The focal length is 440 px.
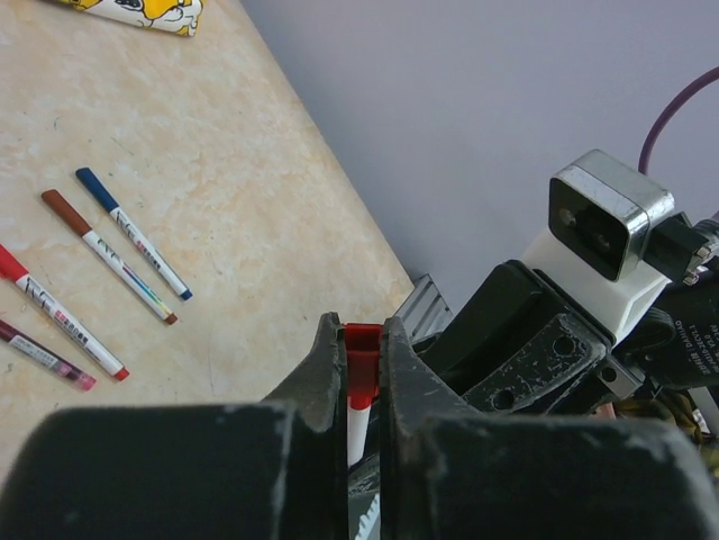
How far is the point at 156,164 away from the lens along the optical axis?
44.2 cm

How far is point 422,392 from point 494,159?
26.09 inches

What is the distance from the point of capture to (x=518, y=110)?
2.137 feet

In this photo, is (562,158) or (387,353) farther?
(562,158)

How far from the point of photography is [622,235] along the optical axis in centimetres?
16.2

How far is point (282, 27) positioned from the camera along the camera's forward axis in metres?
0.750

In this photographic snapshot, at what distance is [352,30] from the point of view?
70.8 cm

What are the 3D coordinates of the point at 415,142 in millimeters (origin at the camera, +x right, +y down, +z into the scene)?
(82, -213, 727)

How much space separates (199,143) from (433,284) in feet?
1.536

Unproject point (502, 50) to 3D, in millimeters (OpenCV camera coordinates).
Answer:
(200, -320, 633)

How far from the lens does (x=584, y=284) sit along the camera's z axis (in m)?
0.191

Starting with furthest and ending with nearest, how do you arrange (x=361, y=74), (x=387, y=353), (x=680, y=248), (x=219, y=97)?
(x=361, y=74)
(x=219, y=97)
(x=680, y=248)
(x=387, y=353)

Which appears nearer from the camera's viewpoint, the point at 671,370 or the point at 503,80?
the point at 671,370

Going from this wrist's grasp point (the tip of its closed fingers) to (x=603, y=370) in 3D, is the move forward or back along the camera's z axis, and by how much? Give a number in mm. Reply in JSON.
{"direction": "forward", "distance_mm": 33}

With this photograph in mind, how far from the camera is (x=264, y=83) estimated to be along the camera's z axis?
666 mm

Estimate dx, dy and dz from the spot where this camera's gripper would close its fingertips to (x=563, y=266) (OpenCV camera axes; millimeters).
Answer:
(89, -21, 49)

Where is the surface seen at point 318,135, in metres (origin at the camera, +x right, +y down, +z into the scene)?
(-0.078, -0.224, 0.726)

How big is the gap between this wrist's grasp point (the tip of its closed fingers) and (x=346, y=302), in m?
0.448

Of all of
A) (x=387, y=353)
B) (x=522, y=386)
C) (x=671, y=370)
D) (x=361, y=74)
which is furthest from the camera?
(x=361, y=74)

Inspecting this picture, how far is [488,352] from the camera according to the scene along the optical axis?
0.203 m

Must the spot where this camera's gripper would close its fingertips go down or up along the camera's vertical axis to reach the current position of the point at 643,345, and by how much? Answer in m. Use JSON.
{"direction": "down", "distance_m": 0.020}

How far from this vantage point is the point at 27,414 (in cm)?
27.9

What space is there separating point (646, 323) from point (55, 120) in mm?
469

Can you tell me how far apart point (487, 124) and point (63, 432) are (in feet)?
2.348

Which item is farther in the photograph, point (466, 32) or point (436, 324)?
point (436, 324)

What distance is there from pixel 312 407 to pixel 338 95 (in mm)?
750

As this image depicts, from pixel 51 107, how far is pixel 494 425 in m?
0.473
